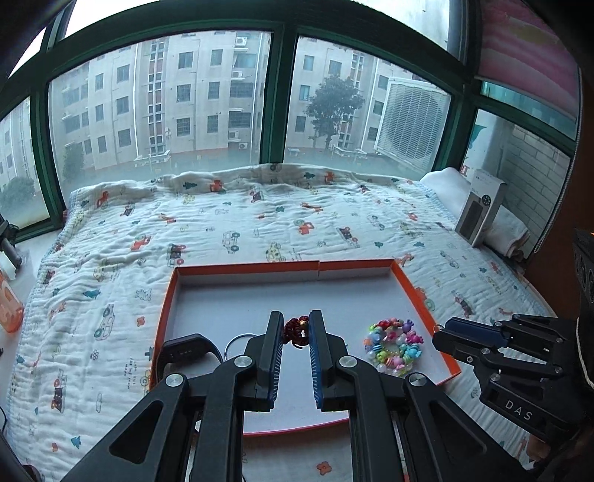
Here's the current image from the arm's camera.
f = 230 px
From this vantage point, how far off is the spot at (x=266, y=75) in inches? Leave out the unit.
14.8
What's the range from the camera to the spot at (x=196, y=178) in inches? Leave out the unit.
17.9
Tell me which of the spot at (x=251, y=216) and the spot at (x=442, y=362) is more distant from the lens.
spot at (x=251, y=216)
Depth estimate for the spot at (x=455, y=191), please. (in inches) Leave out the unit.
21.9
Range to the spot at (x=139, y=148) in inches? Leave out the unit.
15.4
what depth is the spot at (x=169, y=205) at
(in inches) Leave out the unit.
15.9
Between the spot at (x=139, y=148) and the spot at (x=251, y=216), how far is it in inches? Leave out the unit.
13.1
